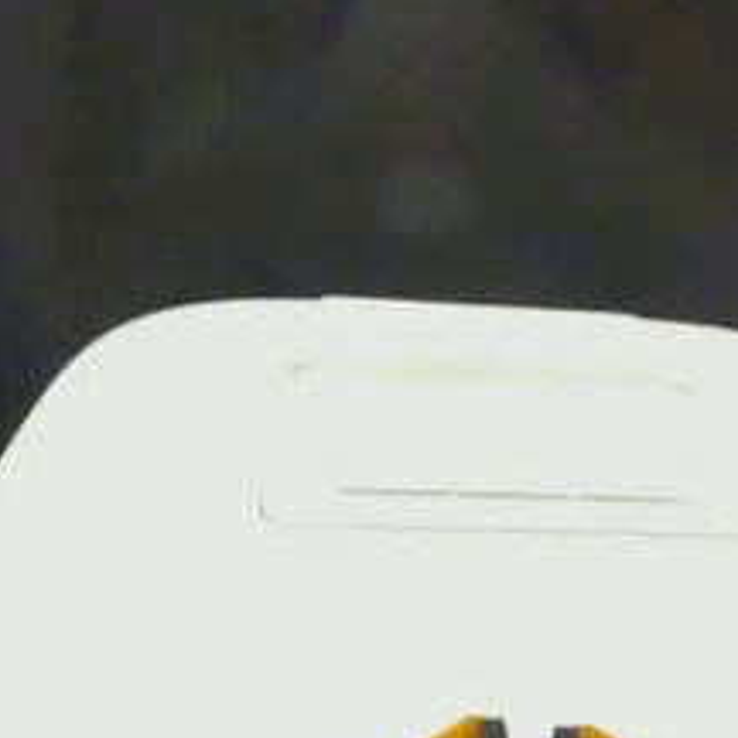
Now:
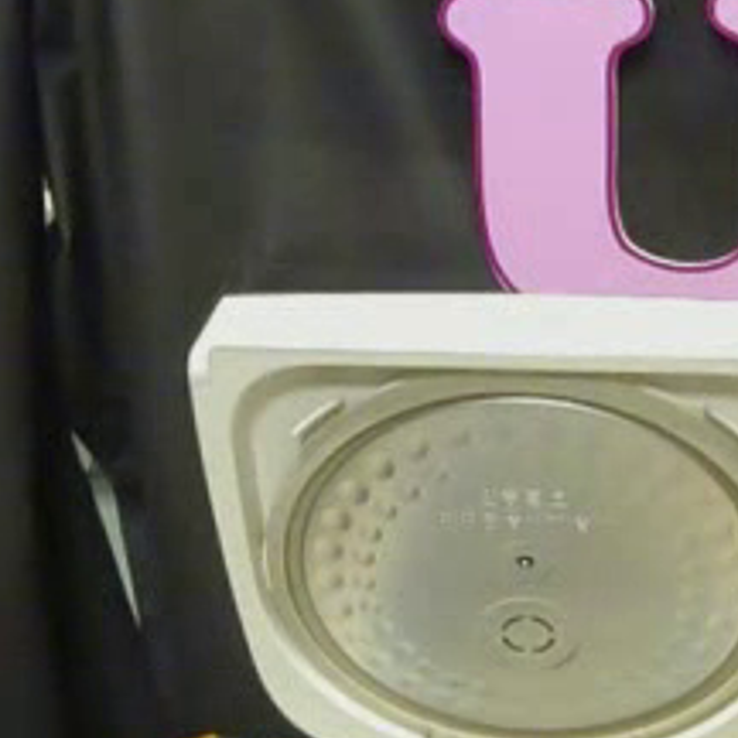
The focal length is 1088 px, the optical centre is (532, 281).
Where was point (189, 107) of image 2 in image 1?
out of view
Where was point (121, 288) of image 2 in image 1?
out of view
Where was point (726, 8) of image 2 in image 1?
out of view
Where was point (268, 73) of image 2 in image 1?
out of view
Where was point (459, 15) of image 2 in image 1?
out of view
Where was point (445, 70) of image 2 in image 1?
out of view
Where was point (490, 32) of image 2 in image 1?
out of view
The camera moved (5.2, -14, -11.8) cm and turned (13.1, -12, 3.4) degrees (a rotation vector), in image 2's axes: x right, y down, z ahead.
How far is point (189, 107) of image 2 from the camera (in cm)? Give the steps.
Same point in image 1: out of view, so can't triangulate
Estimated depth: about 68.7 cm
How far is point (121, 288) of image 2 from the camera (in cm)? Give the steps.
Same point in image 1: out of view, so can't triangulate
Estimated depth: about 69.3 cm
